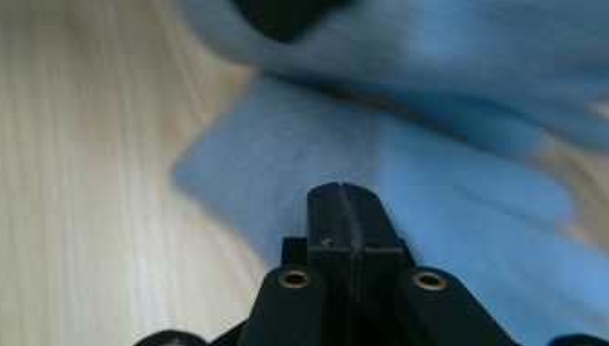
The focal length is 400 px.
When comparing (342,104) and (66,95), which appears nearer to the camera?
(342,104)

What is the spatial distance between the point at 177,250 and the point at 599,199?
129 millimetres

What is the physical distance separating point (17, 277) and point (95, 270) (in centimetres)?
2.7

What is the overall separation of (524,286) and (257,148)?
0.275 feet

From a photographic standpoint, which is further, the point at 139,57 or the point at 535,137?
the point at 139,57

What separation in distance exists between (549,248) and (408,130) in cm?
5.9

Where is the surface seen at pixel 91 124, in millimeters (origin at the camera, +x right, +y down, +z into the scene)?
(-83, -19, 153)

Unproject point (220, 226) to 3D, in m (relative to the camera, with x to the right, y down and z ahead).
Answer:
(-0.027, 0.017, 0.126)

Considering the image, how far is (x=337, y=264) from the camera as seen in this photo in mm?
70

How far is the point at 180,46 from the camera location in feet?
0.55

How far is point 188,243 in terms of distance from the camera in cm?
12.5

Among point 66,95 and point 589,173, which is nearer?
point 589,173

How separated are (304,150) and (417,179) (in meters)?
0.03

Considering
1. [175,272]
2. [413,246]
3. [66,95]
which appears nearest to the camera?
[413,246]

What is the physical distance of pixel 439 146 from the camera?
0.12 metres

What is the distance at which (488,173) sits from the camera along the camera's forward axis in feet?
0.33

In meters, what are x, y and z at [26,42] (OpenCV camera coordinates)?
(-0.129, -0.060, 0.182)

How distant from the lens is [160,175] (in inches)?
5.43

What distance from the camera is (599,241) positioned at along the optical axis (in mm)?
112

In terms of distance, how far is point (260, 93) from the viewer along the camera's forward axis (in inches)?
5.96

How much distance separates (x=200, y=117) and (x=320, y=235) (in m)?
0.09

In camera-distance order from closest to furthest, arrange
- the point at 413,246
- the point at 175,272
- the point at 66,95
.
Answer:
the point at 413,246, the point at 175,272, the point at 66,95

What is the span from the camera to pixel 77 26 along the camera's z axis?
7.22 inches
